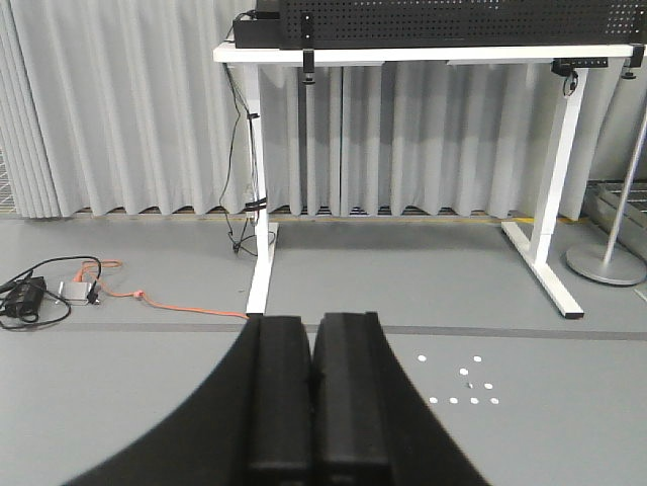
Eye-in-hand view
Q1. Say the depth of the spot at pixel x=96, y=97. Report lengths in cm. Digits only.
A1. 216

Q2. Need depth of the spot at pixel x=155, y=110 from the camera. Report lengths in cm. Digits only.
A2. 215

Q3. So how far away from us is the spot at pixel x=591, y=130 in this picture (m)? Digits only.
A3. 2.09

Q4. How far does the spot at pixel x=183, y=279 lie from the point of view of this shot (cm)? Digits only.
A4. 186

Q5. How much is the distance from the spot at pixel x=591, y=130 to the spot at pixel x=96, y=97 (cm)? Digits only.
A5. 210

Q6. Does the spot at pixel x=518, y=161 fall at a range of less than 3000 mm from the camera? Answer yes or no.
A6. yes

